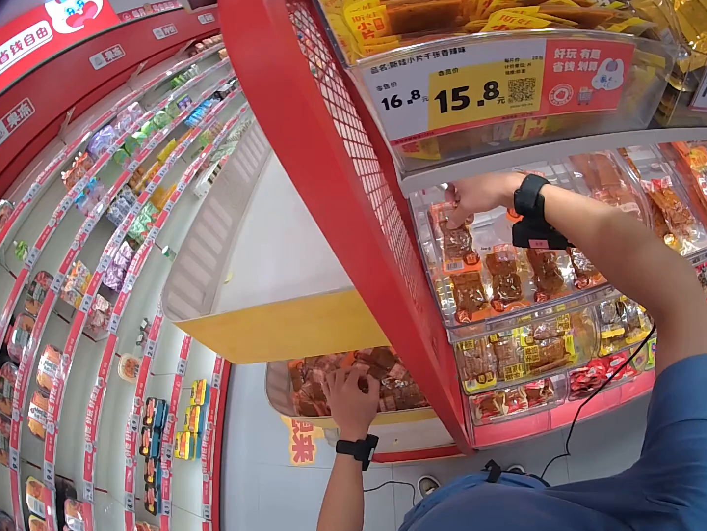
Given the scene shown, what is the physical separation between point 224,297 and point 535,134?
0.46 meters

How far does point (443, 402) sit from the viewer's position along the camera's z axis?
1.274 feet

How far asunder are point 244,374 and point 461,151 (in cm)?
182.7

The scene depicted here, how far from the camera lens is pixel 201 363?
65.99 inches

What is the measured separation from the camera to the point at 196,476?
114.2 cm

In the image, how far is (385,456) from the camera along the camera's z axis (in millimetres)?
974

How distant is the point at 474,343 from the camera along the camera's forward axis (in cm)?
48.4

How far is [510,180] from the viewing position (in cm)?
28.3

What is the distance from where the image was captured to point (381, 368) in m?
0.54

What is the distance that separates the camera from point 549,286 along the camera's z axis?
317mm

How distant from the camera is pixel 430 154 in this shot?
198 millimetres

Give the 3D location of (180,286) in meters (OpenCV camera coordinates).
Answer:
(-0.254, 0.029, 0.387)

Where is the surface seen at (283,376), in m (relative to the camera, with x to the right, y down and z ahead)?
(-0.161, 0.249, 0.637)

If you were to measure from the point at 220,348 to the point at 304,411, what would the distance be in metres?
0.32

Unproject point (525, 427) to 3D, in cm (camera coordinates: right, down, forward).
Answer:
(58.2, 55.5, 80.2)

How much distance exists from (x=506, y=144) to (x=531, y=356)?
16.55 inches
